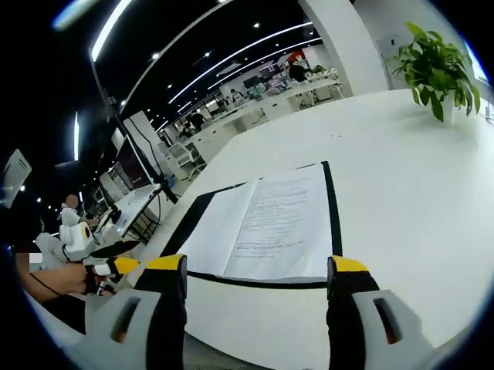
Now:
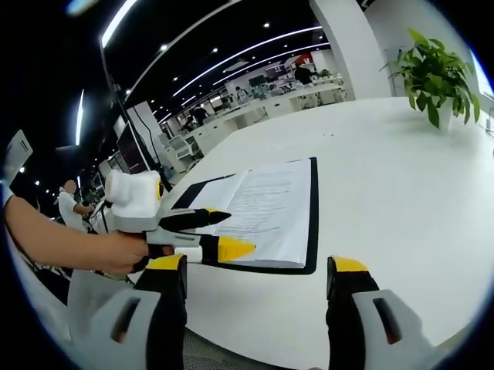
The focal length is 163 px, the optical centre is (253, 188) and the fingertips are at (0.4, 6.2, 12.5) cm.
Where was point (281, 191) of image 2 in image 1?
[298, 201]
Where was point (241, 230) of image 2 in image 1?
[262, 246]
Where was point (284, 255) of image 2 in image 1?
[311, 270]
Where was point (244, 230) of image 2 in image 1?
[265, 246]
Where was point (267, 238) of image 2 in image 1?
[292, 254]
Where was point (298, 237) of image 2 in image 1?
[323, 250]
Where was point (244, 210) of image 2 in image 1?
[261, 224]
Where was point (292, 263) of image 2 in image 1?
[319, 277]
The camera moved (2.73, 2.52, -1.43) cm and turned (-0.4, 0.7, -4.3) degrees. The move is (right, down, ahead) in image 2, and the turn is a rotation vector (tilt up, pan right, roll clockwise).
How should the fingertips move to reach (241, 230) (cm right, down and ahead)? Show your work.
Match in image 1: (262, 246)
Lens distortion: small
Without the rotation = (262, 246) rotated by (0.4, -0.7, 4.3) degrees = (256, 245)
Parallax in x = 256 − 241 = 15 px
Pixels from centre = 256 − 253 = 3 px
Depth = (focal length × move right − pixels from centre × move ahead) / parallax = (163 × 2.73 − 3 × (-1.43)) / 15 = (444.99 − (-4.29)) / 15 = 449.28 / 15 = 30.0 cm
Right of the camera ≈ -2.2 cm
Down from the camera ≈ 8.0 cm
From the fingertips = (right, down, depth) − fingertips = (-2.2, 8.0, 30.0) − (0.4, 6.2, 12.5) = (-2.6, 1.8, 17.5) cm
Would the fingertips close on that exact spot? no
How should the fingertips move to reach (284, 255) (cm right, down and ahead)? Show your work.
Match in image 1: (311, 270)
Lens distortion: too large to triangulate
Estimated depth ≈ 21.4 cm
Right of the camera ≈ 4.4 cm
Down from the camera ≈ 9.5 cm
From the fingertips = (right, down, depth) − fingertips = (4.4, 9.5, 21.4) − (0.4, 6.2, 12.5) = (4.0, 3.3, 8.9) cm
Would the fingertips close on that exact spot? no
